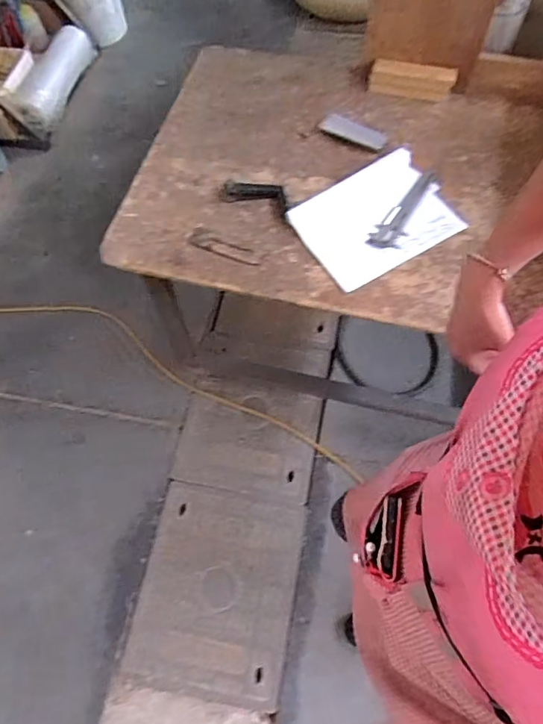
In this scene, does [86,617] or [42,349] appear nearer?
[86,617]

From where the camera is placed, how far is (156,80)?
218.1cm

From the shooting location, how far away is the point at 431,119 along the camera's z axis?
117.8cm

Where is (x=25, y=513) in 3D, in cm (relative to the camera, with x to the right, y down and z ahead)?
(-67.8, 41.9, 141.4)

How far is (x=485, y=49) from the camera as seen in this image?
1136 millimetres

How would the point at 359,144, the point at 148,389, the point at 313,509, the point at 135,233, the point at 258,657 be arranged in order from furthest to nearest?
1. the point at 148,389
2. the point at 313,509
3. the point at 258,657
4. the point at 359,144
5. the point at 135,233

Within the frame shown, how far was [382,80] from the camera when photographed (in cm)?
119.3

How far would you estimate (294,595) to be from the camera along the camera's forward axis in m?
1.325

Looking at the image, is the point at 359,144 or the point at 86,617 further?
the point at 86,617

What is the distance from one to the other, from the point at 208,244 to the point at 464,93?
2.311ft

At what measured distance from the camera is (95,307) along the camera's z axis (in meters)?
1.769

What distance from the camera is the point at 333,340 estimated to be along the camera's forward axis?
5.398 feet

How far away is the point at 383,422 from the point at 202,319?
65.3cm

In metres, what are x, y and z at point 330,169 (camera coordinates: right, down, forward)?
(0.128, -0.420, 1.116)

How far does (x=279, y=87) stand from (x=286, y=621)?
52.64 inches

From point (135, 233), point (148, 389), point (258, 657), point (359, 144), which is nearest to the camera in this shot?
point (135, 233)

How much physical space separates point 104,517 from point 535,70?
154.5cm

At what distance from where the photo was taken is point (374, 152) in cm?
114.3

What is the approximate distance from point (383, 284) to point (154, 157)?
58.1 cm

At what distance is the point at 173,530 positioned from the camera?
1.417 m

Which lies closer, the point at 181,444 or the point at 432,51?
the point at 432,51

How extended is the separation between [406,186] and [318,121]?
0.921ft

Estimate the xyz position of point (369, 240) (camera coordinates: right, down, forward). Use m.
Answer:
(0.196, -0.242, 1.022)
